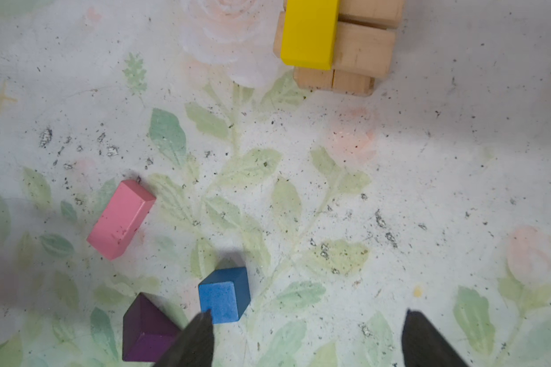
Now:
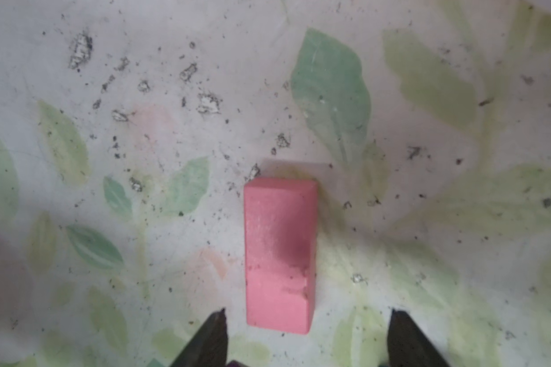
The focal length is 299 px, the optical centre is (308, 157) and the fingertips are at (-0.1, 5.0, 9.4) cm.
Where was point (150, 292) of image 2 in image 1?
[90, 263]
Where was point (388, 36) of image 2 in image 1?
[187, 106]
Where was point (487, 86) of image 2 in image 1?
[230, 119]
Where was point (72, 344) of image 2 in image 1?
[44, 314]
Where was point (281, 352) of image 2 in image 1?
[165, 278]
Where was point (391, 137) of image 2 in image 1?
[196, 149]
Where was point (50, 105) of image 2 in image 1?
[29, 168]
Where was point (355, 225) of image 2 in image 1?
[189, 195]
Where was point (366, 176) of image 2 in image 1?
[190, 170]
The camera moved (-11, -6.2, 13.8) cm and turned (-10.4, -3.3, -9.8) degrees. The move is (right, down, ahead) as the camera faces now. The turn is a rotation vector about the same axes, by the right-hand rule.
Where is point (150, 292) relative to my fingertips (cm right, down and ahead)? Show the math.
In image 1: (90, 263)
Lens distortion: small
Corrected for the turn = (90, 263) rotated by (10.4, 3.3, 9.8) degrees = (113, 169)
Disparity in y = 169 - 292 = -123 px
Pixels from centre = 169 - 157 = 12 px
Depth = (focal length * move down - pixels from centre * move ahead) / disparity = (299 * (-6.2) - 12 * 13.8) / (-123) = (-1853.8 - 165.6) / (-123) = -2019.4 / (-123) = 16.4 cm
Right of the camera ~ -8.7 cm
Down from the camera ~ 6.9 cm
From the fingertips = (right, down, depth) - fingertips = (-8.7, 6.9, 16.4) - (-0.1, 5.0, 9.4) = (-8.6, 1.9, 7.0) cm
Is that point where the fingertips would close? no
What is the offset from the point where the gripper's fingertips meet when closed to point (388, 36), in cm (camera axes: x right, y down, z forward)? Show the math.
In image 1: (187, 106)
Lens distortion: small
Corrected for the turn = (187, 106) rotated by (10.4, 3.3, 9.8) degrees = (216, 30)
Disparity in x = 216 - 388 = -172 px
Pixels from centre = 216 - 308 = -92 px
Depth = (focal length * move right - pixels from centre * move ahead) / disparity = (299 * (-11) - (-92) * 13.8) / (-172) = (-3289 - (-1269.6)) / (-172) = -2019.4 / (-172) = 11.7 cm
Right of the camera ~ 3.2 cm
Down from the camera ~ -4.5 cm
From the fingertips = (right, down, depth) - fingertips = (3.2, -4.5, 11.7) - (-0.1, 5.0, 9.4) = (3.3, -9.5, 2.3) cm
Is that point where the fingertips would close? no
